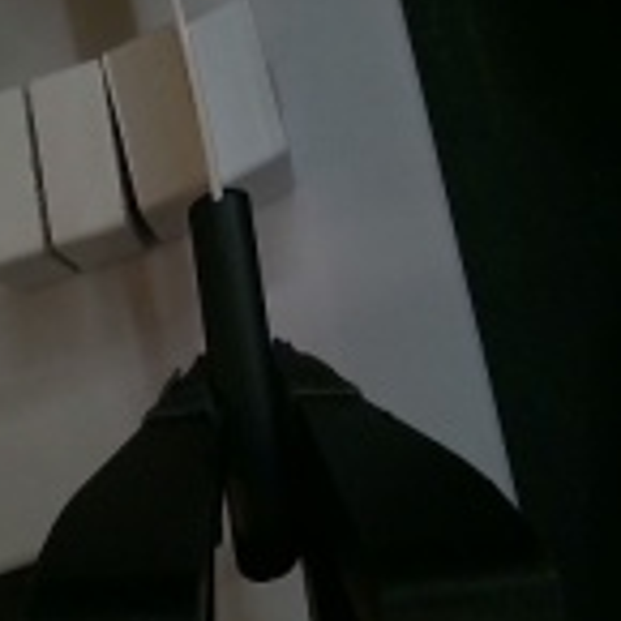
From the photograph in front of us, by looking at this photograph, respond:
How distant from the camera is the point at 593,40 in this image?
0.756ft

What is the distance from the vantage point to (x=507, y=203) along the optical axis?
0.736 feet

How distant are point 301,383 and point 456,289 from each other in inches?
4.48

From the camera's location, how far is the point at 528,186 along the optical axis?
0.225 meters

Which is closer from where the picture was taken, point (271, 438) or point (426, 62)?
point (271, 438)

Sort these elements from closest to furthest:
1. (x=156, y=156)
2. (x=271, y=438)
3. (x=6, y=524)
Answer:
(x=271, y=438) → (x=156, y=156) → (x=6, y=524)

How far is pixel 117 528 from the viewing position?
0.268ft

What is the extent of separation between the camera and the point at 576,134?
0.747 ft

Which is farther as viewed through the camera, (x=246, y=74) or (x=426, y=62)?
(x=426, y=62)

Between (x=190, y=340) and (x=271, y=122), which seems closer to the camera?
(x=271, y=122)

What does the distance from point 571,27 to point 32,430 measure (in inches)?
7.94

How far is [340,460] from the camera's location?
0.097 meters

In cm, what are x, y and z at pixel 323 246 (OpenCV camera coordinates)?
(0.4, -1.5, 21.9)

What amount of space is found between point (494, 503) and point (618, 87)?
17.7 cm

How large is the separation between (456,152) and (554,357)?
0.058 metres

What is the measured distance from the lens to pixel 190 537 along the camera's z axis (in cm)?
8.1

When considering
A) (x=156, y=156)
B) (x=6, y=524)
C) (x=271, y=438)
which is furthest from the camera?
(x=6, y=524)

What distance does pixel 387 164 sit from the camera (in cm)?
22.3

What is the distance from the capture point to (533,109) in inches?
8.96

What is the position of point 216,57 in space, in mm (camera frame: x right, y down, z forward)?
(-24, -49, 171)

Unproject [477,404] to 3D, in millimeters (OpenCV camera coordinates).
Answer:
(52, 22, 219)

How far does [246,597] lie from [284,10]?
14.3 cm

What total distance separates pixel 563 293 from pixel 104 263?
145 millimetres
